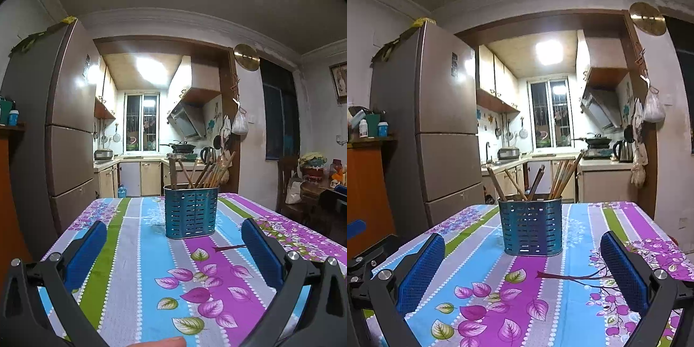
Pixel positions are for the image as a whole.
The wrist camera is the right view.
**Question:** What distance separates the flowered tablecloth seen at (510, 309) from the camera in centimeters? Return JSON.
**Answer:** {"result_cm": 26.6}

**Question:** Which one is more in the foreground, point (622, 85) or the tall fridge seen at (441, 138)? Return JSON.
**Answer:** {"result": "tall fridge seen at (441, 138)"}

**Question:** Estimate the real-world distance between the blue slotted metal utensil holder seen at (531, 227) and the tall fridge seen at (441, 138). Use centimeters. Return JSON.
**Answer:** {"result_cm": 79.0}

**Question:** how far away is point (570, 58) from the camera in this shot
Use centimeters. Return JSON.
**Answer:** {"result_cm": 257.9}

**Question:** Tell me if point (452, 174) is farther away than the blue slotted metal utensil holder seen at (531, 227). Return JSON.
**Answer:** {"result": true}

